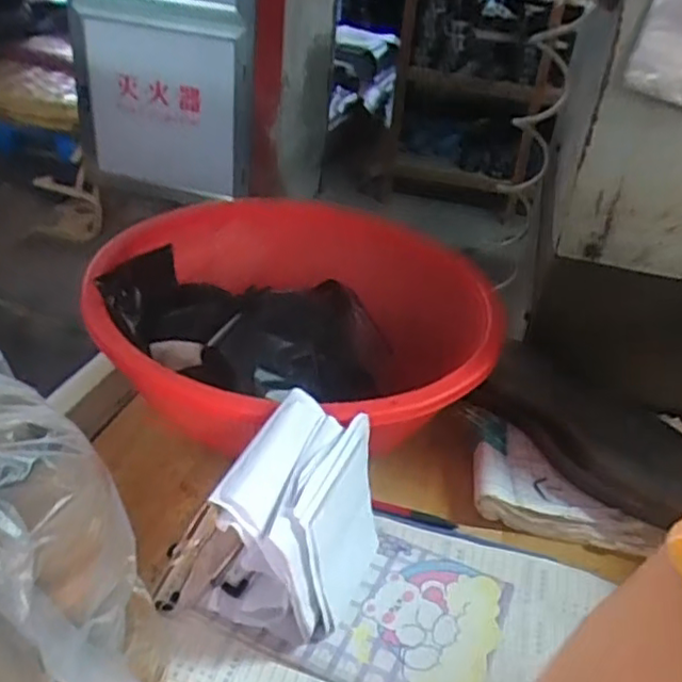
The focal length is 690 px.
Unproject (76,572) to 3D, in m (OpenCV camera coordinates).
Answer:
(-0.133, 0.117, 0.347)

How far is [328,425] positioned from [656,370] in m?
0.44

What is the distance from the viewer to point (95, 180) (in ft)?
8.88

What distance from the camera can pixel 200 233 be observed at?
0.84m

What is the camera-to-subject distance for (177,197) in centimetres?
267.3

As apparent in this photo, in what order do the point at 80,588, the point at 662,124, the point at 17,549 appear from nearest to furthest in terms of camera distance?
1. the point at 17,549
2. the point at 80,588
3. the point at 662,124

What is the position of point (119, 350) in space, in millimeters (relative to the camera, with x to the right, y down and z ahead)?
(-184, 8, 571)

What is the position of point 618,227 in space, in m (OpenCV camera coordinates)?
(0.283, -0.116, 0.701)

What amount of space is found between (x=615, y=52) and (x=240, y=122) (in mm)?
1740

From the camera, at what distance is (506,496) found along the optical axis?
0.63 metres

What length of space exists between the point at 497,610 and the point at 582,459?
0.17 meters

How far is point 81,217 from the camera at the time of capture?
276.0 cm

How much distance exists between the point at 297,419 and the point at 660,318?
0.45 meters

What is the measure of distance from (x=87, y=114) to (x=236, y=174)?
61.4 centimetres

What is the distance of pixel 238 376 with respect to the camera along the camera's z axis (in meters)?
0.61

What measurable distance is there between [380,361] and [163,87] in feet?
6.28

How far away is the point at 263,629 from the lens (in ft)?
1.65

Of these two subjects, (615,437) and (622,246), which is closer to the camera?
(615,437)

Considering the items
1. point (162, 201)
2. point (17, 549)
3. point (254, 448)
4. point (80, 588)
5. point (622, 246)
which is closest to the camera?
point (17, 549)

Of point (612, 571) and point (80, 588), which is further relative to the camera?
point (612, 571)

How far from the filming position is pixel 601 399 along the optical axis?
0.81 metres

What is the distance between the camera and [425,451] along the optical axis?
2.245 feet

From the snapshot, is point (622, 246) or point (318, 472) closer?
point (318, 472)
